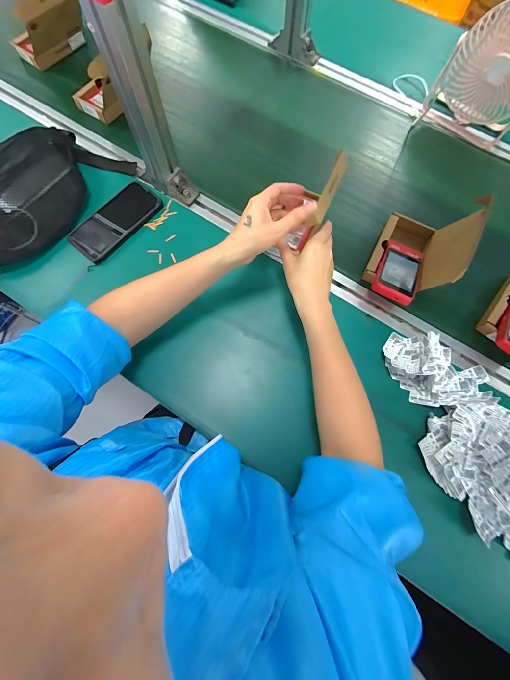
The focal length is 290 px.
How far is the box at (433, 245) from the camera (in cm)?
45.6
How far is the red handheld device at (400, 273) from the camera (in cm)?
46.1
